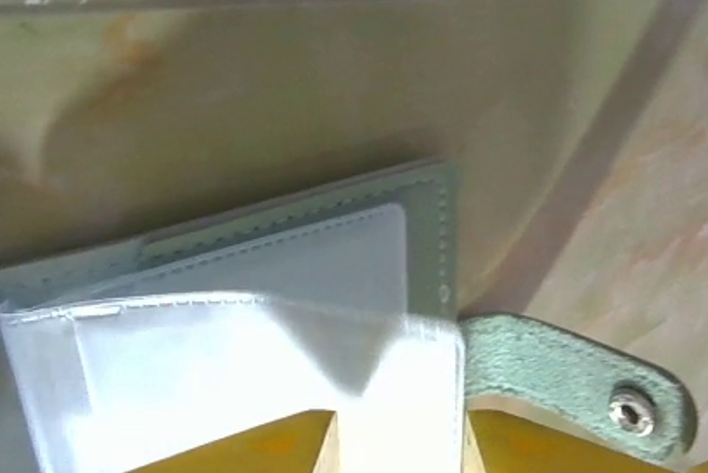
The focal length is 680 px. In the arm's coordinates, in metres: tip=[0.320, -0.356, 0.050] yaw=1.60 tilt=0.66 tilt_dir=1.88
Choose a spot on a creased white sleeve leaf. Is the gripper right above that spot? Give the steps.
Creased white sleeve leaf: pixel (272, 345)
Where the gripper would land: (299, 314)
Offset right in the image ≈ -0.005 m
Offset up in the image ≈ -0.004 m
Image right, in the arm's axes = (cos(yaw), sin(yaw)) = (cos(1.60), sin(1.60)) = (-0.029, 1.000)
Image up, in the arm's axes = (-sin(yaw), cos(yaw)) = (-1.000, -0.029)
Move = offset right * image right + offset up * image up = -0.005 * (-0.029, 1.000) + (-0.004) * (-1.000, -0.029) = (0.004, -0.005) m
New position = tip + move = (0.320, -0.356) + (0.004, -0.005) = (0.324, -0.361) m
Length of the move = sqrt(0.004^2 + (-0.005)^2) = 0.006 m
Lined up (within 0.02 m)? 0.006 < 0.02, so yes
